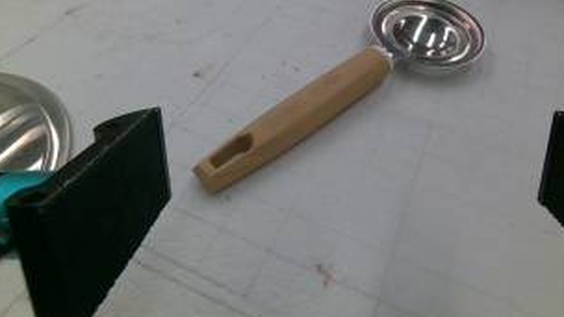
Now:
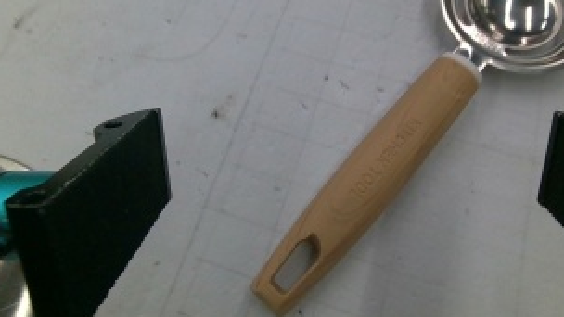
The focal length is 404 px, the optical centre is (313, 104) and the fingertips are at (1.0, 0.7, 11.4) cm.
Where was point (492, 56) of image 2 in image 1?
[405, 56]
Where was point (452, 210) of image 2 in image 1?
[363, 148]
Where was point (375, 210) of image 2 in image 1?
[299, 128]
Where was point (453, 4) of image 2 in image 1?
[381, 28]
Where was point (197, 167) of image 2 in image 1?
[173, 102]
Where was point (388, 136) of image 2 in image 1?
[317, 82]
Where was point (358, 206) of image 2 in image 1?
[287, 120]
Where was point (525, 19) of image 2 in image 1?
[430, 40]
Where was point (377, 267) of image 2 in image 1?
[296, 177]
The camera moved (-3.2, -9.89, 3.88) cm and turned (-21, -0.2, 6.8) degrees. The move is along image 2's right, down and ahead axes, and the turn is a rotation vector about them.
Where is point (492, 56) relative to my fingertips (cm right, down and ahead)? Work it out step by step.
Same point in image 1: (405, 56)
Lens distortion: small
Corrected for the turn = (405, 56) rotated by (21, 0.2, -6.8) degrees = (402, -121)
Disparity in y = -121 - 56 = -177 px
Pixels from centre = -121 - 104 = -225 px
Depth = (focal length * move down - pixels from centre * move ahead) / disparity = (404 * (-9.89) - (-225) * 3.88) / (-177) = (-3995.56 - (-873)) / (-177) = -3122.56 / (-177) = 17.6 cm
Right of the camera = (x - centre x) * depth / focal length = (492 - 313) * 17.6 / 404 = 7.8 cm
Down from the camera = (y - centre y) * depth / focal length = (56 - 104) * 17.6 / 404 = -2.1 cm
From the fingertips = (right, down, depth) - fingertips = (7.8, -2.1, 17.6) - (1.0, 0.7, 11.4) = (6.8, -2.8, 6.2) cm
Is that point where the fingertips would close? no
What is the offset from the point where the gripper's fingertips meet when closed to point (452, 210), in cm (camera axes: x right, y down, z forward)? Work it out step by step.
Same point in image 1: (363, 148)
Lens distortion: small
Corrected for the turn = (363, 148) rotated by (21, 0.2, -6.8) degrees = (362, -9)
Disparity in y = -9 - 210 = -219 px
Pixels from centre = -9 - 104 = -113 px
Depth = (focal length * move down - pixels from centre * move ahead) / disparity = (404 * (-9.89) - (-113) * 3.88) / (-219) = (-3995.56 - (-438.44)) / (-219) = -3557.12 / (-219) = 16.2 cm
Right of the camera = (x - centre x) * depth / focal length = (452 - 313) * 16.2 / 404 = 5.6 cm
Down from the camera = (y - centre y) * depth / focal length = (210 - 104) * 16.2 / 404 = 4.3 cm
From the fingertips = (right, down, depth) - fingertips = (5.6, 4.3, 16.2) - (1.0, 0.7, 11.4) = (4.6, 3.6, 4.8) cm
Is that point where the fingertips would close? no
